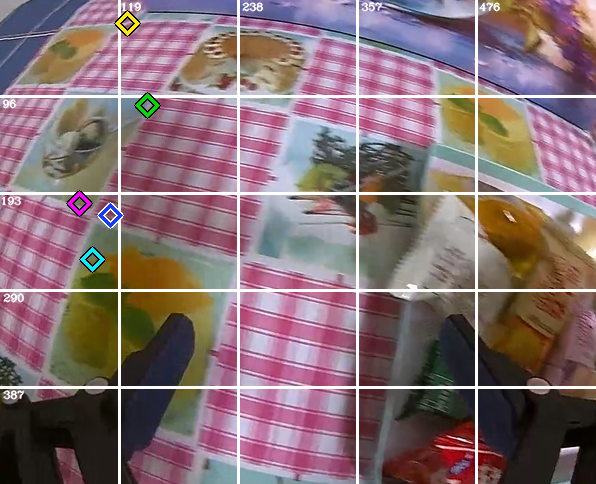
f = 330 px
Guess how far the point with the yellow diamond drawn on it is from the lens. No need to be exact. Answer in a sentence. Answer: I'd say 0.31 m.
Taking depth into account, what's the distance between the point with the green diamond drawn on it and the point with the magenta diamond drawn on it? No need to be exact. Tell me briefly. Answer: About 0.11 m apart.
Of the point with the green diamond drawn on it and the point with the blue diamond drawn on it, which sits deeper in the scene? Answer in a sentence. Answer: The point with the green diamond drawn on it, I'd say.
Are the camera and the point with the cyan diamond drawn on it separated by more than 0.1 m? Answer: yep
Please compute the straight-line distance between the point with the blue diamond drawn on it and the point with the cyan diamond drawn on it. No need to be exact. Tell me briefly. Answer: Straight line: 0.04 m.
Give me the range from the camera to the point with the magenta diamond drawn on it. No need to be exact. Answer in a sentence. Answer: I'd estimate 0.22 m.
